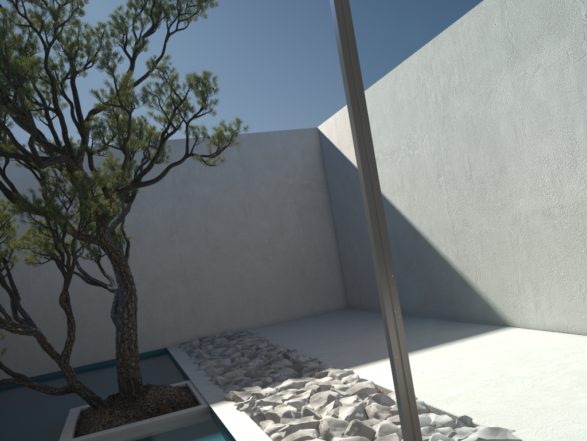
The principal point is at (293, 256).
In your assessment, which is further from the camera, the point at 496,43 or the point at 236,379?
the point at 236,379

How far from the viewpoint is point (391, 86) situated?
1294 millimetres

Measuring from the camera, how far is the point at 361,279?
7.07 m

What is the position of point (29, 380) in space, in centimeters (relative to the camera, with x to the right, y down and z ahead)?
(-193, 90, 370)

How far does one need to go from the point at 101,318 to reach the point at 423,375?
5.94 m

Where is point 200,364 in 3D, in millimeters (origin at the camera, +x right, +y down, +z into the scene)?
(-922, 1069, 5048)

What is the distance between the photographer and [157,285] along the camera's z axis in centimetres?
675

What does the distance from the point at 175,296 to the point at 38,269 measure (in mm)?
1704

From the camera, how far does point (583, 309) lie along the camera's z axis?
4.83 feet

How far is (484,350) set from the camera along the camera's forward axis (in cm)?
135

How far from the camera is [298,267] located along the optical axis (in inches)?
292

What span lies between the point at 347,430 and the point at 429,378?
1.46 meters

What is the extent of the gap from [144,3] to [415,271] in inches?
122

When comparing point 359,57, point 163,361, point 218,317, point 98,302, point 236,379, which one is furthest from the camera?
point 218,317

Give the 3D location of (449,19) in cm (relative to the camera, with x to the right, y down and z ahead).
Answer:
(42, -64, 136)

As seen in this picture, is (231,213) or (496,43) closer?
(496,43)

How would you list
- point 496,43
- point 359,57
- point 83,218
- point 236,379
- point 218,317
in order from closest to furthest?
point 359,57
point 496,43
point 83,218
point 236,379
point 218,317

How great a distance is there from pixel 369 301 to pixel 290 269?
48.9 inches

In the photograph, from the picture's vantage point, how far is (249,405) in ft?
11.0

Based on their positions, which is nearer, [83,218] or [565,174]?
[565,174]

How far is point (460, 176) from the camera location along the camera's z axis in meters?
1.35

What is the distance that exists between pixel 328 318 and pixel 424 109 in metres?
5.68

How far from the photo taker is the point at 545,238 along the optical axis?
144 centimetres
